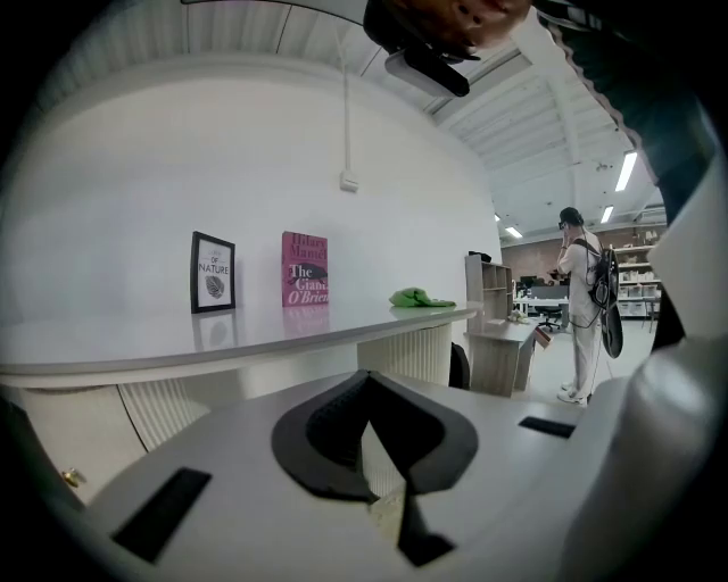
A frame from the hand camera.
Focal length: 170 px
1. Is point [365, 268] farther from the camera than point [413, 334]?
yes
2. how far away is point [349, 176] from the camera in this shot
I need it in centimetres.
about 74.1 centimeters
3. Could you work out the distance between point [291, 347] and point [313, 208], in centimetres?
about 68.2 centimeters
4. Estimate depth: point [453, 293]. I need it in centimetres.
about 108.4 centimeters
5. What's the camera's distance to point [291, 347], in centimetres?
about 15.6 centimeters
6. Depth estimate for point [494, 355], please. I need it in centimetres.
about 98.8 centimeters
